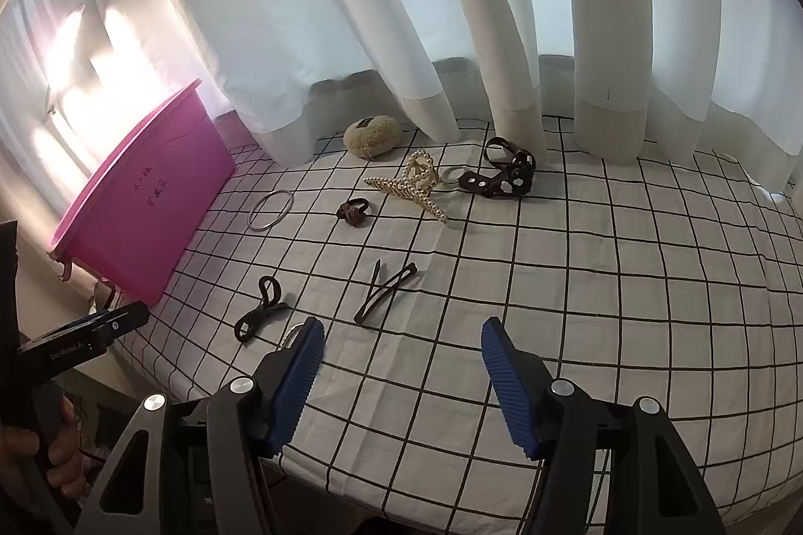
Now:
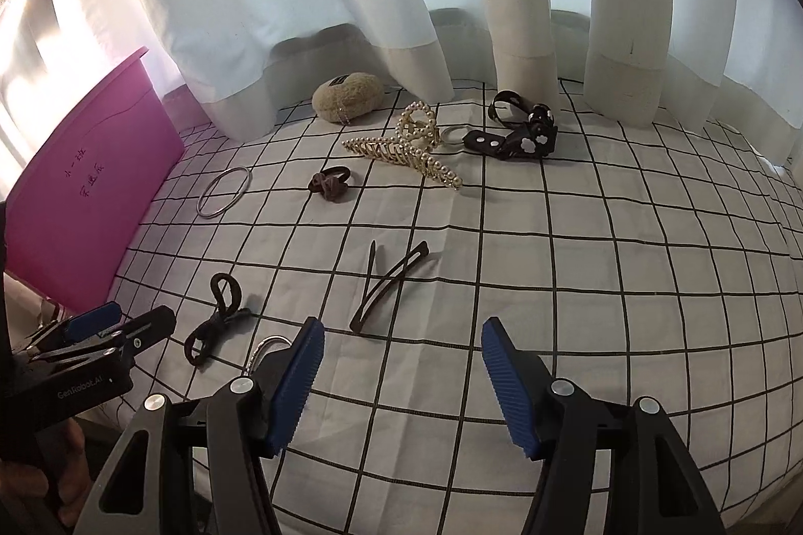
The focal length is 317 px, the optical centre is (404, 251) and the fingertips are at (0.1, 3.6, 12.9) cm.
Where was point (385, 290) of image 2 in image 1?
[383, 296]
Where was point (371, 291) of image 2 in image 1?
[372, 296]
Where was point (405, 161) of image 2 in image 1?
[410, 197]
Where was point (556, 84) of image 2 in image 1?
[541, 129]
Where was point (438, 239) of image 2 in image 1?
[425, 261]
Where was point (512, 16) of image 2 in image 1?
[495, 75]
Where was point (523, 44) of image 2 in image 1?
[506, 100]
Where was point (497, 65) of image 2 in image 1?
[492, 112]
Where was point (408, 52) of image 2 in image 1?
[418, 102]
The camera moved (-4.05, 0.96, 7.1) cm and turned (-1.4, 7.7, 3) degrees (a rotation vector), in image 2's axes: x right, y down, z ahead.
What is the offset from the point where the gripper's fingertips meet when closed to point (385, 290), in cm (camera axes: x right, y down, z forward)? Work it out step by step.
Match in image 1: (383, 296)
Lens distortion: small
Without the rotation = (383, 296) rotated by (1.4, -7.7, -3) degrees = (342, 291)
Disparity in x = 342 - 385 = -43 px
Pixels from centre = 342 - 404 = -62 px
Depth = (focal length * move right - pixels from centre * move ahead) / disparity = (317 * (-4.05) - (-62) * 7.1) / (-43) = (-1283.85 - (-440.2)) / (-43) = -843.65 / (-43) = 19.6 cm
Right of the camera = (x - centre x) * depth / focal length = (385 - 404) * 19.6 / 317 = -1.2 cm
Down from the camera = (y - centre y) * depth / focal length = (290 - 251) * 19.6 / 317 = 2.4 cm
Offset = (right, down, depth) - fingertips = (-1.2, 2.4, 19.6) - (0.1, 3.6, 12.9) = (-1.3, -1.2, 6.7) cm
Between the fingers? no
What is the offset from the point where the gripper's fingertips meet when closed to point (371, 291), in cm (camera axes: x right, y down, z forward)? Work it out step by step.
Match in image 1: (372, 296)
Lens distortion: small
Without the rotation = (372, 296) rotated by (1.4, -7.7, -3) degrees = (331, 292)
Disparity in x = 331 - 371 = -40 px
Pixels from centre = 331 - 404 = -73 px
Depth = (focal length * move right - pixels from centre * move ahead) / disparity = (317 * (-4.05) - (-73) * 7.1) / (-40) = (-1283.85 - (-518.3)) / (-40) = -765.55 / (-40) = 19.1 cm
Right of the camera = (x - centre x) * depth / focal length = (371 - 404) * 19.1 / 317 = -2.0 cm
Down from the camera = (y - centre y) * depth / focal length = (291 - 251) * 19.1 / 317 = 2.4 cm
Offset = (right, down, depth) - fingertips = (-2.0, 2.4, 19.1) - (0.1, 3.6, 12.9) = (-2.1, -1.2, 6.2) cm
Between the fingers? no
